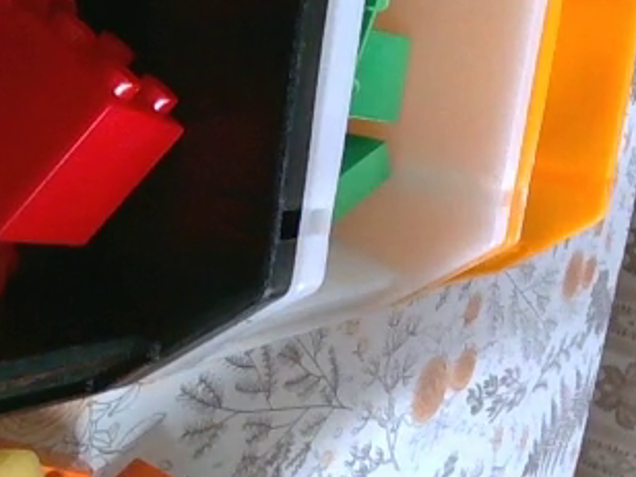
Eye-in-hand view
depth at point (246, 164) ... 18 centimetres
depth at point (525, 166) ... 28 centimetres
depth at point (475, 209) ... 28 centimetres
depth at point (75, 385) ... 20 centimetres
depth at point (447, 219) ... 28 centimetres
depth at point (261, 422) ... 33 centimetres
